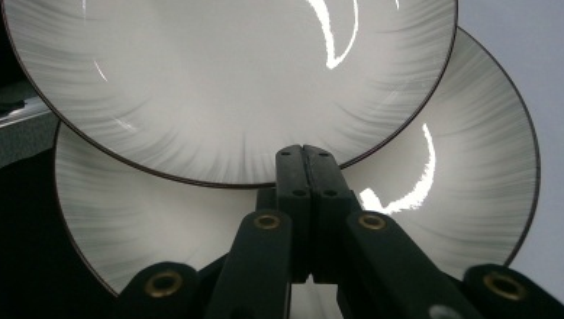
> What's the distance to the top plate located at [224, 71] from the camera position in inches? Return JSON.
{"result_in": 6.8}
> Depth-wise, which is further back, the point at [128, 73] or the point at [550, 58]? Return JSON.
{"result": "point at [550, 58]"}
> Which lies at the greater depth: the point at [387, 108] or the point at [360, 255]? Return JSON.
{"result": "point at [387, 108]"}
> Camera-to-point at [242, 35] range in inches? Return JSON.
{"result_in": 6.9}
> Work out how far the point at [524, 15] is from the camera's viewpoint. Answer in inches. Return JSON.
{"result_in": 8.5}
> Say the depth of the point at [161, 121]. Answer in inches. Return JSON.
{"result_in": 6.3}
